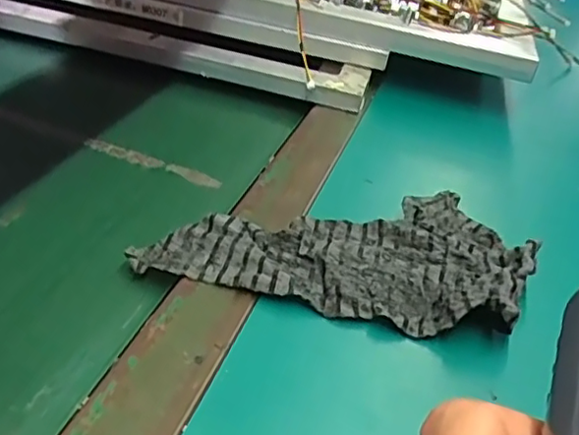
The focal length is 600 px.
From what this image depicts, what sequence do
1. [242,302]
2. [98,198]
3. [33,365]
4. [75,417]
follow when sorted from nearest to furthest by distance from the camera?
[75,417] < [33,365] < [242,302] < [98,198]

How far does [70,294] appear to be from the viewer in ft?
1.204

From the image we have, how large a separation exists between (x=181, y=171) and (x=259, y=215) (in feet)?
0.302

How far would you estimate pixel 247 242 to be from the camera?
1.282ft

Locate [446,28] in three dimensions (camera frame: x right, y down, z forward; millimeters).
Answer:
(162, -195, 623)

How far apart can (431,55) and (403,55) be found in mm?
27

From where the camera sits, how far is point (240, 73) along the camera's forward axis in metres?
0.600

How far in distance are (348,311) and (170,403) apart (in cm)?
11.7

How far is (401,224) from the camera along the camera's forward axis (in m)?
0.406

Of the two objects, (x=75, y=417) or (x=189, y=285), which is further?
(x=189, y=285)

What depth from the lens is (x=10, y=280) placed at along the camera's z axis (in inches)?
14.50

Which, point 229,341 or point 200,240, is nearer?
point 229,341

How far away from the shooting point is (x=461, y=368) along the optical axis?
1.142ft

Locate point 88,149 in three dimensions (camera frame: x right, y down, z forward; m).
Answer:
(-0.165, -0.056, 0.496)

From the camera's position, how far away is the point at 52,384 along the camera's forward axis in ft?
1.022

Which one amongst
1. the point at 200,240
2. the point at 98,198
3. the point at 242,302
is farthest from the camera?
the point at 98,198

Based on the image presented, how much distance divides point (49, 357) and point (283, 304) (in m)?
0.132

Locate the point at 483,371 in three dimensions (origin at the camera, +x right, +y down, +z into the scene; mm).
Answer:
(112, 89, 350)

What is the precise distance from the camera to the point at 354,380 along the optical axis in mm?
323

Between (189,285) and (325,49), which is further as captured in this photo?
(325,49)

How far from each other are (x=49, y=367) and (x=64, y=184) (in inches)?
6.87

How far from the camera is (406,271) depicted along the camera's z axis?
376 millimetres

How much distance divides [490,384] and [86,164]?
1.105 feet
